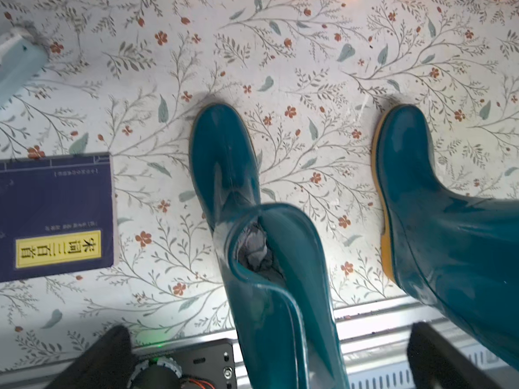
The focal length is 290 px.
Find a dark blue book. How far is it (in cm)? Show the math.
Pixel: (25, 215)
Endpoints: (14, 161), (22, 278)
Span in the image = sqrt((22 - 14)**2 + (278 - 161)**2) = 117 px
Actual span ~ 12.8 cm
Distance from the camera = focal length * actual span / span in the image = 290 * 12.8 / 117 = 31.7 cm
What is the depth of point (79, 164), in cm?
35.9
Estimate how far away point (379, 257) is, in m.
0.436
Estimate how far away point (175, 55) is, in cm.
39.0
